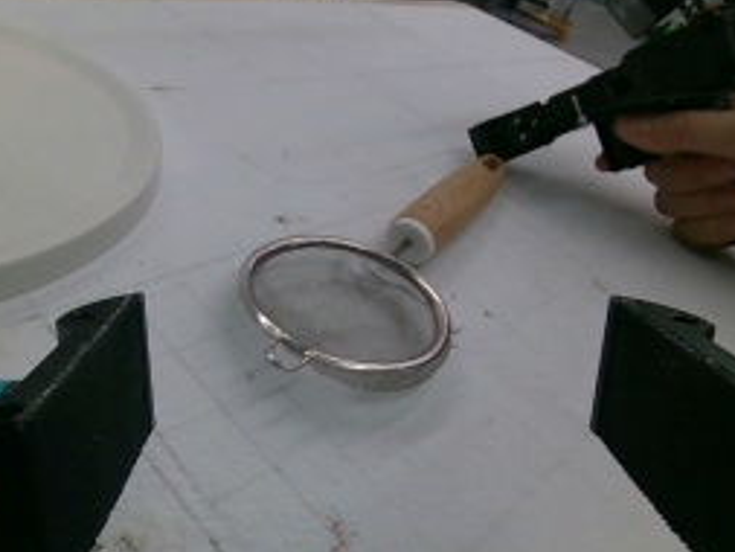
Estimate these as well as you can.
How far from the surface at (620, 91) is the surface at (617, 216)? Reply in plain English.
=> Just about 72mm.
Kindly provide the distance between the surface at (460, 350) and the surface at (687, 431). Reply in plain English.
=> The distance is about 143mm.
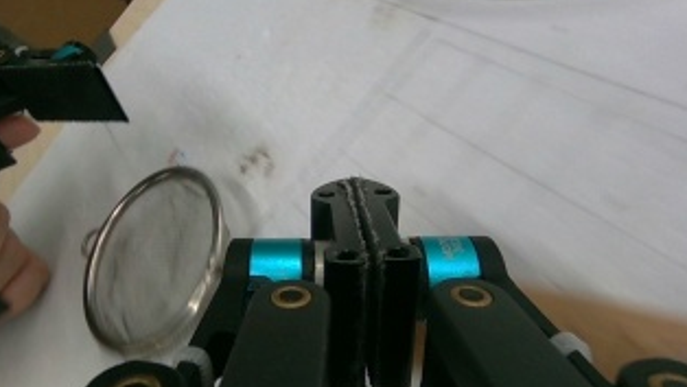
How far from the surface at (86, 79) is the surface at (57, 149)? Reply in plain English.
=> Just about 163mm.
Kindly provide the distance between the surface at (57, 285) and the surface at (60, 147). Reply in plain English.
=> The distance is about 106mm.
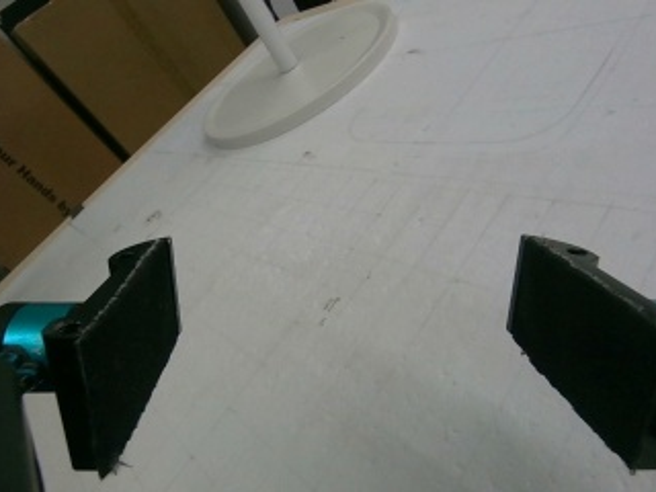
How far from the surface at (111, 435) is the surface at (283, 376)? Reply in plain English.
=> Just about 123mm.
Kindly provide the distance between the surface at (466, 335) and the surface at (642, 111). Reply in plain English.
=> The distance is about 124mm.
